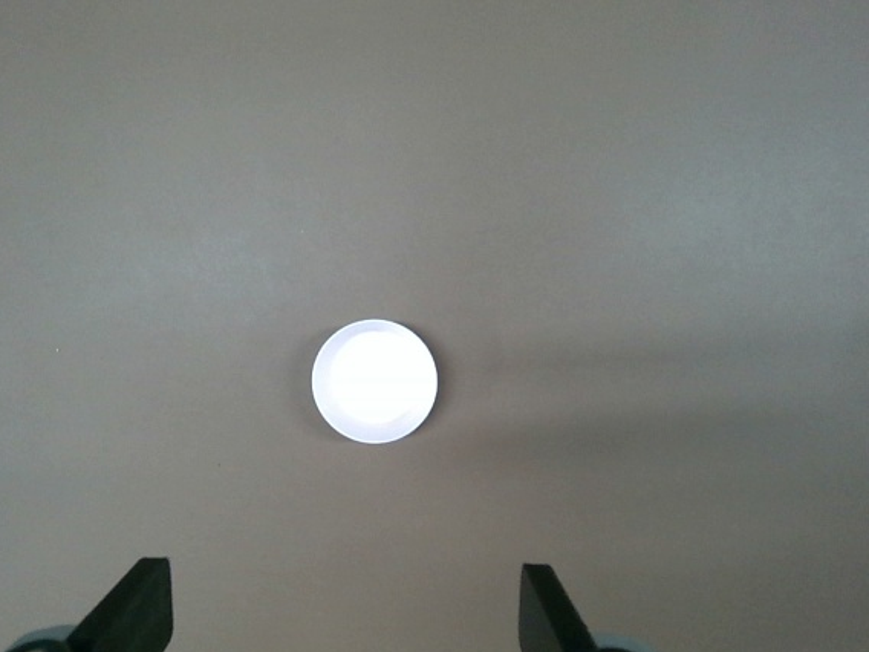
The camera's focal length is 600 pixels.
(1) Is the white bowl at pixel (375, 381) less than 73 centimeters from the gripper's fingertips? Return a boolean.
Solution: true
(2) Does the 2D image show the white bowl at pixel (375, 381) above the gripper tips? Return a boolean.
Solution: true
